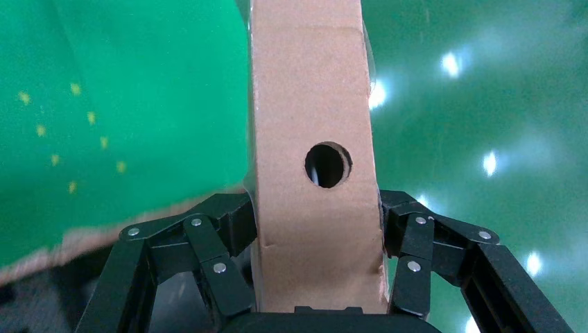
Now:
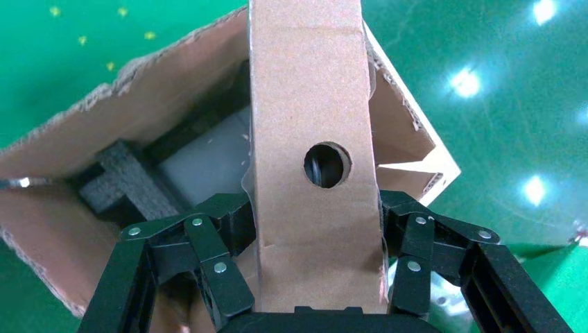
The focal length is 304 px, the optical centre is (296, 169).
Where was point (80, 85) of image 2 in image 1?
[50, 194]
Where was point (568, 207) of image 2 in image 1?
out of view
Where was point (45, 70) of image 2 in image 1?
[23, 174]
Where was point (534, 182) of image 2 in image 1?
out of view
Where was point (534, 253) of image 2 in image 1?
out of view
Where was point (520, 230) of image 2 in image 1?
out of view
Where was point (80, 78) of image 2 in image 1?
[53, 187]
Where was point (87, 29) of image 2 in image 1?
[79, 147]
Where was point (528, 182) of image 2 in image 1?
out of view
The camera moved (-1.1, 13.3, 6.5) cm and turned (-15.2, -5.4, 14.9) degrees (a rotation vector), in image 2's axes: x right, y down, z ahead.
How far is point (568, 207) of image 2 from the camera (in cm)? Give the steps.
Same point in image 1: out of view, so can't triangulate
Estimated depth ≈ 70.6 cm
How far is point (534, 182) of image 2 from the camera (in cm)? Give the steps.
Same point in image 1: out of view, so can't triangulate
Estimated depth ≈ 68.1 cm
